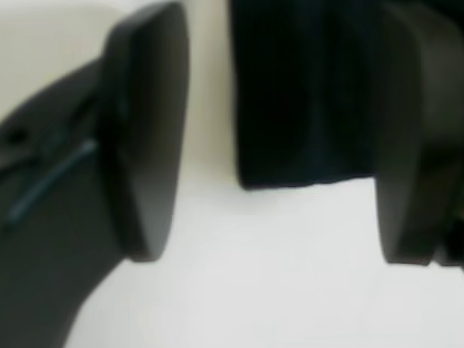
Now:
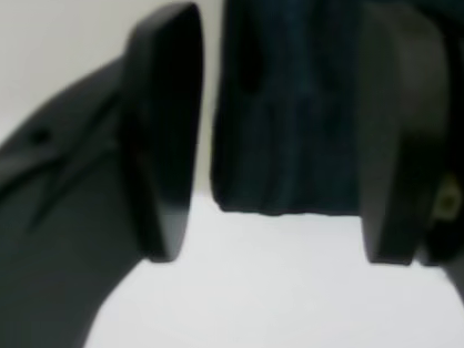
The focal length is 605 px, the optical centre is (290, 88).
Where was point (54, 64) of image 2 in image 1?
out of view
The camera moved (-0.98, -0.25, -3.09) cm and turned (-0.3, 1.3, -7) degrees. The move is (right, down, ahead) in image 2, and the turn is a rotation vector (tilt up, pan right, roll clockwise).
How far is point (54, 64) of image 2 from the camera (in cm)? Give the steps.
Same point in image 1: out of view, so can't triangulate
Depth by eye ≈ 15.5 cm
